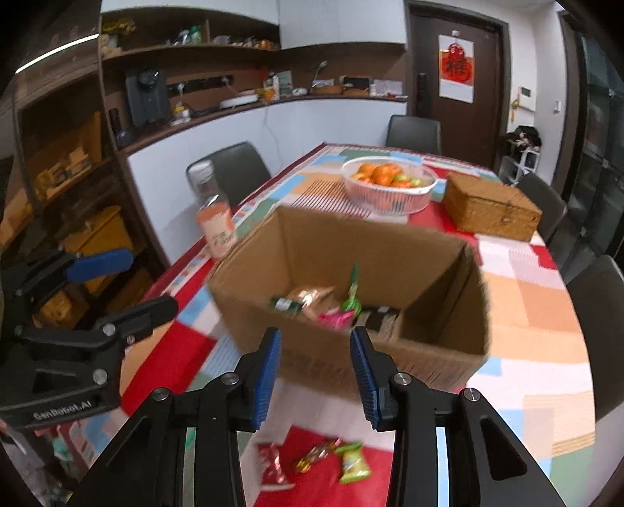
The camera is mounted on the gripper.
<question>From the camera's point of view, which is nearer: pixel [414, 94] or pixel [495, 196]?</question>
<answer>That would be pixel [495, 196].</answer>
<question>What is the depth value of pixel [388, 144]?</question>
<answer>It's roughly 143 centimetres from the lens.</answer>
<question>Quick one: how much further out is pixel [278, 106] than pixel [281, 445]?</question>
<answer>Pixel [278, 106] is farther by 122 centimetres.</answer>
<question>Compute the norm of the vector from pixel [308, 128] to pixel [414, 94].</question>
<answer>Around 103 centimetres.</answer>
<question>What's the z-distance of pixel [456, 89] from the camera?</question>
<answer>Roughly 145 centimetres from the viewpoint.</answer>
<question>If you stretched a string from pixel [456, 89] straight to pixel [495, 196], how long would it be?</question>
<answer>Estimated: 199 centimetres.</answer>
